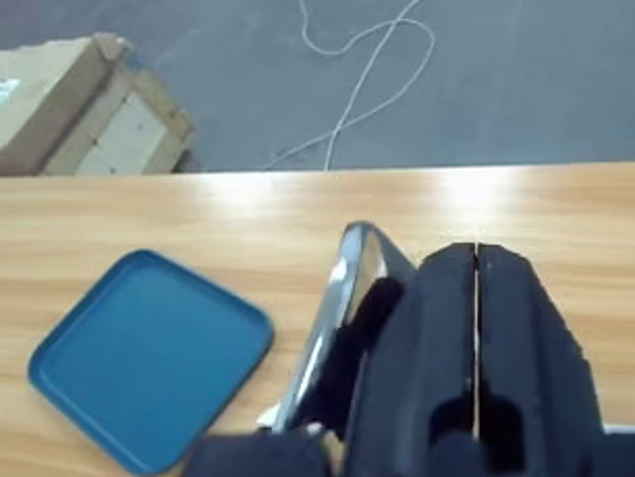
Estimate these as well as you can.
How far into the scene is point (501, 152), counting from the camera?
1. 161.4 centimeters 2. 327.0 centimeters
1.
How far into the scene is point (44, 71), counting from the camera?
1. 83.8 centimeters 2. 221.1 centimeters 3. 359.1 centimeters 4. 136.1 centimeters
4.
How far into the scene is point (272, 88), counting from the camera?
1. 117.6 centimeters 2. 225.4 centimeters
2.
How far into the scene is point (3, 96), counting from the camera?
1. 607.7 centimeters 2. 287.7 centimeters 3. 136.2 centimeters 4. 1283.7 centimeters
3.
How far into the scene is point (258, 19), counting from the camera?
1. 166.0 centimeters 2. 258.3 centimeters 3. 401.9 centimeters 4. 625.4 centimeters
2.
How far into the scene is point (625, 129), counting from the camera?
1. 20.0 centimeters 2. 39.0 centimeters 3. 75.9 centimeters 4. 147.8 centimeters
4.
